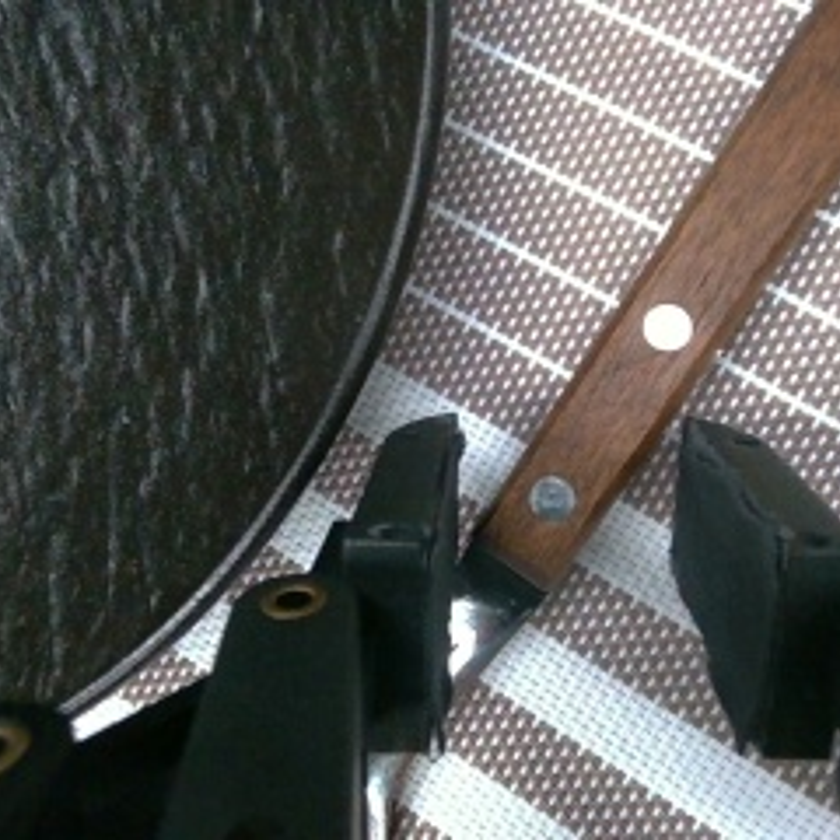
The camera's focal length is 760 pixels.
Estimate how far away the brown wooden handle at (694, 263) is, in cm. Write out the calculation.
True size: about 1.2 cm
Opposite edges: (662, 242), (750, 299)
Apparent size = sqrt((750 - 662)^2 + (299 - 242)^2) = 105 px
Distance = focal length * true size / apparent size = 760 * 1.2 / 105 = 8.7 cm
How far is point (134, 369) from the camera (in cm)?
11.2
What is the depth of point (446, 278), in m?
0.12
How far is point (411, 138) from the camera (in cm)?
9.6
